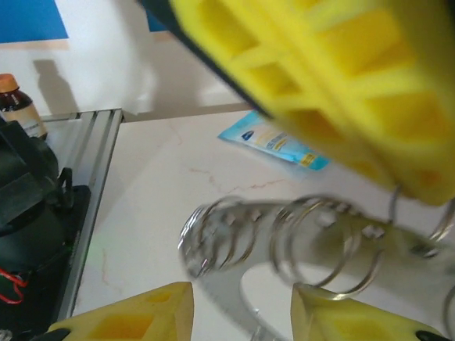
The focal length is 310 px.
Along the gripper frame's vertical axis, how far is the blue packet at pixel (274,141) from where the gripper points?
Down: 6.7 cm

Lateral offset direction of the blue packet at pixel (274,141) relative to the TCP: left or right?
Right

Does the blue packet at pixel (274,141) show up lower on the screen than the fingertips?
No

